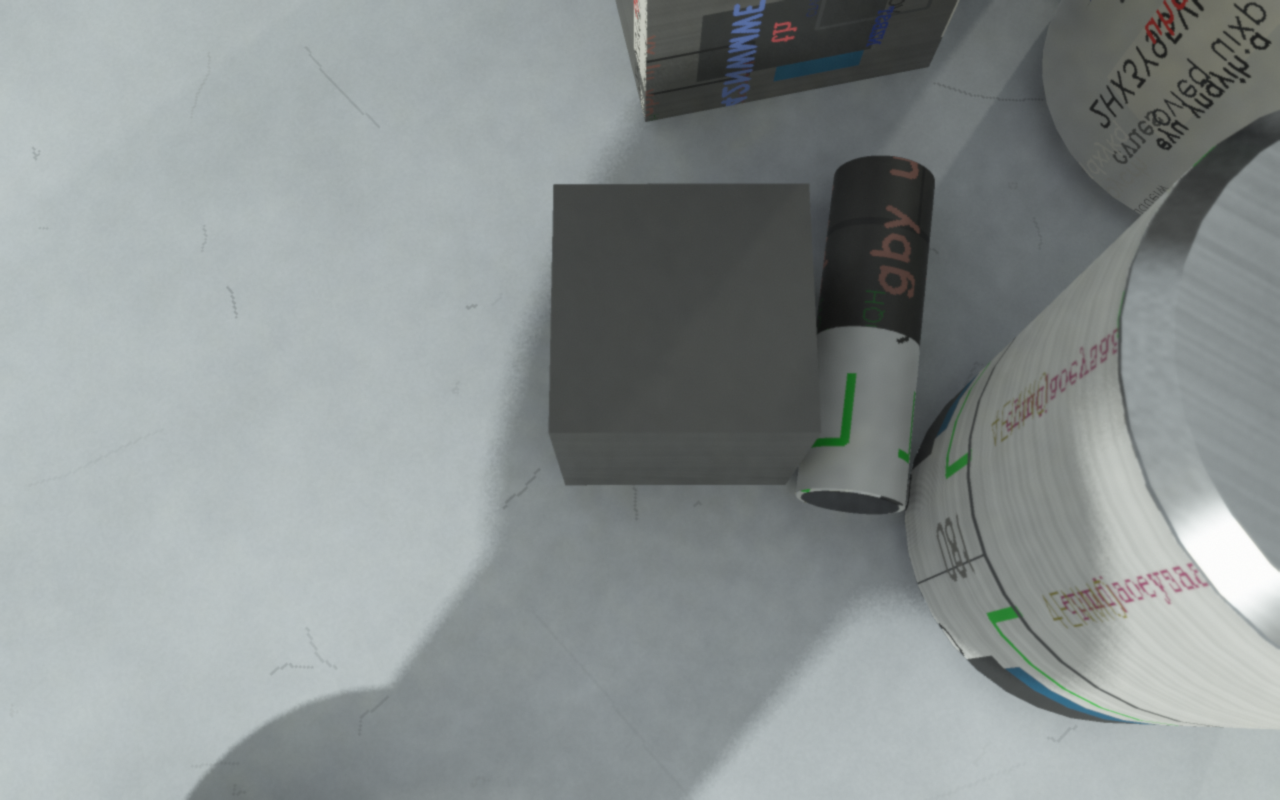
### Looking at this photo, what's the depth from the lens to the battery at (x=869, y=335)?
212 millimetres

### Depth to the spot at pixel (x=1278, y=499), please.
114 millimetres

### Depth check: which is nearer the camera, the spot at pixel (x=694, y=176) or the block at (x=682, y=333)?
The block at (x=682, y=333)

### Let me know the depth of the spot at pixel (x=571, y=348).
186 millimetres

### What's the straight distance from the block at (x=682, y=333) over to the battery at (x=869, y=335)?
45 millimetres

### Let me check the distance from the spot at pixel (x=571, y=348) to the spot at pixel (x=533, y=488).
49 millimetres

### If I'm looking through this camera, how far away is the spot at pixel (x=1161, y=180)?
223 millimetres

